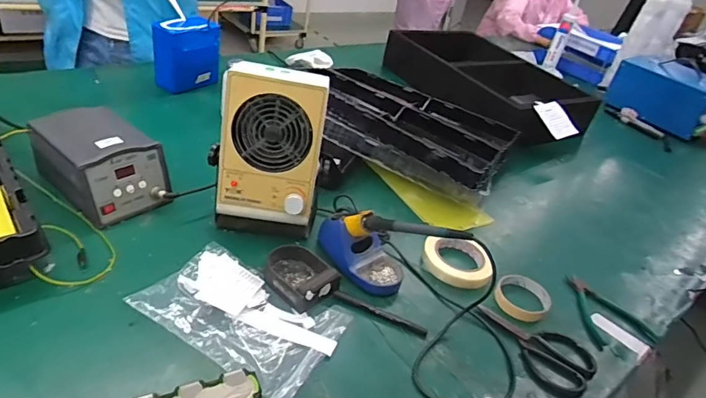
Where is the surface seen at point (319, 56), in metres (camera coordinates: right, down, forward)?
(-0.095, -0.402, 1.322)

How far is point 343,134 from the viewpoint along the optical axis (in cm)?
90.0

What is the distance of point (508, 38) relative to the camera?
208.3cm

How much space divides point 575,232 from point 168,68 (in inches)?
36.63

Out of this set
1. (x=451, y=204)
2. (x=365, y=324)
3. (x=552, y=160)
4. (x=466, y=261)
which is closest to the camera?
(x=365, y=324)

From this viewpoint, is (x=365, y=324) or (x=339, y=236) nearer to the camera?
(x=365, y=324)

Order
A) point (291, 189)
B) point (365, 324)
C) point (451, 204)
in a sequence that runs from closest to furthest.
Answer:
point (365, 324), point (291, 189), point (451, 204)

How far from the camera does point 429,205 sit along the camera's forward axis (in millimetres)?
892

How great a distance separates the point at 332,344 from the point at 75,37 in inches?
43.64

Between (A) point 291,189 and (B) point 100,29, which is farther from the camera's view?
(B) point 100,29

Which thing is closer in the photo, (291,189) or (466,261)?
(291,189)

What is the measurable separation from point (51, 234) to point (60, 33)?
82.0 cm

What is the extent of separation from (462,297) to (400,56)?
894mm

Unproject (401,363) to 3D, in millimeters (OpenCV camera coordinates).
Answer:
(60, 204, 582)

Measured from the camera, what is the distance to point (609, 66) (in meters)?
1.631

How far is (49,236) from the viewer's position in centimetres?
64.4

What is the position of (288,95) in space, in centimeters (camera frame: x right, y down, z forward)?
(-8.8, -14.1, 63.8)

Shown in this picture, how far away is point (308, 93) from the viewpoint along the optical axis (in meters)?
0.636

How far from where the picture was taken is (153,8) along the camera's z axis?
1.163 meters

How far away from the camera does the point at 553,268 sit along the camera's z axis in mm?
808

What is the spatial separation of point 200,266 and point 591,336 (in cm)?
57.0

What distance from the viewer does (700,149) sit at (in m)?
1.401

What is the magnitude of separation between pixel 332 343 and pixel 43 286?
1.202 feet
